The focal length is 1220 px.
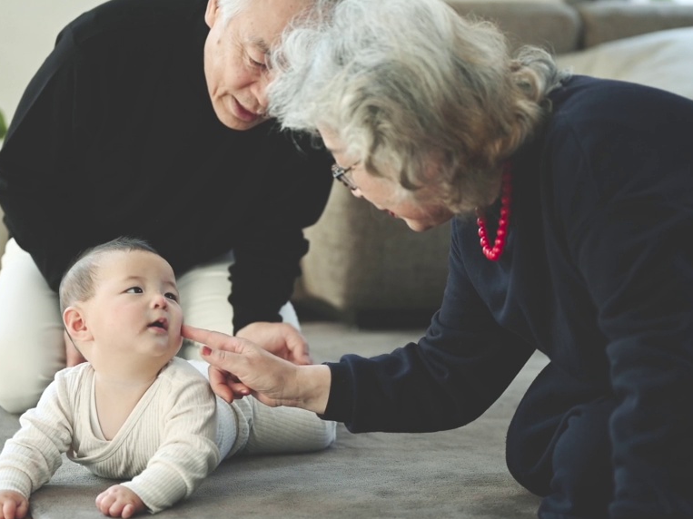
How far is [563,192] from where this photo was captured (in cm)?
123

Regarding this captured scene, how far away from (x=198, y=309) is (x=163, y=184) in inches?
9.2

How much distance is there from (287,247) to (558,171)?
3.14ft

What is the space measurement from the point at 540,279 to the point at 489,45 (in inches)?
11.4

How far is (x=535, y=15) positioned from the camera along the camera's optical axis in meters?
3.71

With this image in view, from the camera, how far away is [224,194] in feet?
6.78

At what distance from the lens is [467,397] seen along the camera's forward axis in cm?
159

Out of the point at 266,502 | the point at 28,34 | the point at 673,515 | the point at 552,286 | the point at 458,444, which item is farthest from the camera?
the point at 28,34

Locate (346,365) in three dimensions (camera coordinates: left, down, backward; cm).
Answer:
(0, 14, -157)

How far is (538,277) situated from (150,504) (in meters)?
0.57

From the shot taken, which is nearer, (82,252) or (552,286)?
(552,286)

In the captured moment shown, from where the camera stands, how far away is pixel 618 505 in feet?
3.64

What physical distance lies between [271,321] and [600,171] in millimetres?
955

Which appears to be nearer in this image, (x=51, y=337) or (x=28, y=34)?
(x=51, y=337)

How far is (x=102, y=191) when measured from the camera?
80.2 inches

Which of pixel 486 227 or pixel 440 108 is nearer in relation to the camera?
pixel 440 108

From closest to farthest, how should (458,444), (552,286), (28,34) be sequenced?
(552,286) < (458,444) < (28,34)

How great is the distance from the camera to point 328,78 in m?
1.21

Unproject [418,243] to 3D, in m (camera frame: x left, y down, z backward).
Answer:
(-0.18, -0.04, -3.06)

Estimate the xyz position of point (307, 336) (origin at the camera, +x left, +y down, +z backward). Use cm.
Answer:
(10, 19, -303)

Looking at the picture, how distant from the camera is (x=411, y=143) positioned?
1.17 metres

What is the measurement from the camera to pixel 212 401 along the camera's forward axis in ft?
5.48

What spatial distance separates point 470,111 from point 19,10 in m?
3.11
